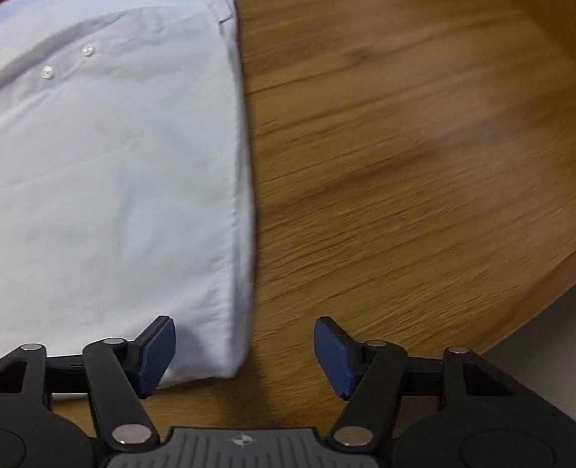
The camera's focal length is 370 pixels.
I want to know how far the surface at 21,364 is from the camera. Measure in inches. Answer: ~2.8 inches.
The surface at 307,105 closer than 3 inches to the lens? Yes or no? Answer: No.
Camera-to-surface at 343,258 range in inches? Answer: ~6.8 inches.
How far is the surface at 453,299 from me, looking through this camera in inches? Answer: ~6.4 inches.
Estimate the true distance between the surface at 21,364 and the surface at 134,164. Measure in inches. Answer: ~5.4 inches.
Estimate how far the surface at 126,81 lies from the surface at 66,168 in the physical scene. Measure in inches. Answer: ~2.7 inches.
